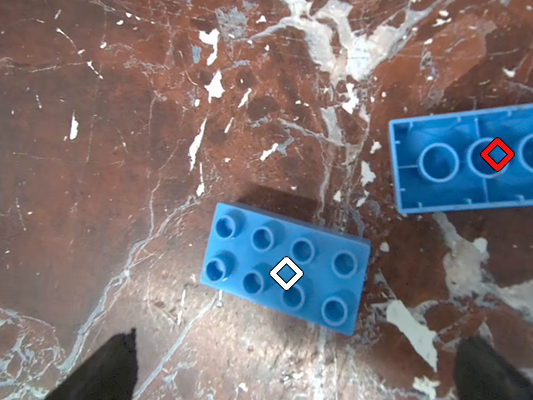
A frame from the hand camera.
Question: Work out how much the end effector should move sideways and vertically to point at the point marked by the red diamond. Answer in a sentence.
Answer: For the TCP to aim directly at the point marked by the red diamond, the required in-plane correction is 0.074 m right and 0.031 m up.

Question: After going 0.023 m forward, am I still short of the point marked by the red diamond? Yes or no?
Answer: yes

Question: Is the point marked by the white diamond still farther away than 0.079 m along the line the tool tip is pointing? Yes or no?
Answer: no

